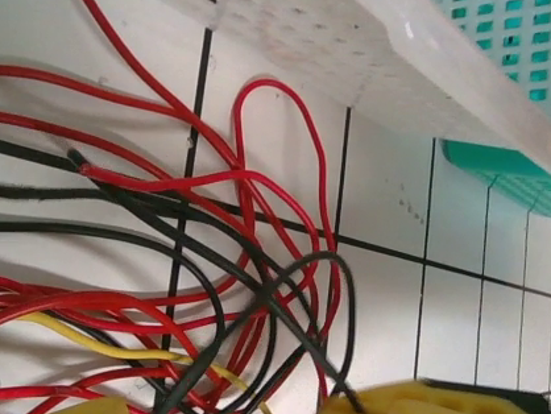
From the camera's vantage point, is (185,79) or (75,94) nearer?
(75,94)

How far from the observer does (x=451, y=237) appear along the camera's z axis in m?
0.38

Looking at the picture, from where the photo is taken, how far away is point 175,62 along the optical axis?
0.653ft

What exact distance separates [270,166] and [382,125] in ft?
0.33

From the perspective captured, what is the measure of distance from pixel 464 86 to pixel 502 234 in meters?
0.35

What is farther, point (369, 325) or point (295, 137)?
point (369, 325)

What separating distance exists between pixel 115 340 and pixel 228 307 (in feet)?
0.18

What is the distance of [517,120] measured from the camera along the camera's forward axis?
167mm

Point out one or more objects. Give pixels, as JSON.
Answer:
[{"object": "cables", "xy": [173, 311]}]

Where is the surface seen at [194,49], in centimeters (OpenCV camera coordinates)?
(-3.2, -6.2, 20.6)

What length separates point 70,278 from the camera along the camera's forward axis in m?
0.16

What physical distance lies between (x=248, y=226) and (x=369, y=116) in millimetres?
111

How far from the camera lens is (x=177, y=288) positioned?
0.643ft

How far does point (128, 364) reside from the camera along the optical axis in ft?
0.59

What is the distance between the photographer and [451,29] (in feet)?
0.42

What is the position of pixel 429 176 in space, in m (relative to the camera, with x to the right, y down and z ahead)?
(0.101, -0.020, 0.352)

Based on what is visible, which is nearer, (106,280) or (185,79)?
(106,280)

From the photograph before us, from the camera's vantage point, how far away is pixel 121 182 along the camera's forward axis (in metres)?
0.17
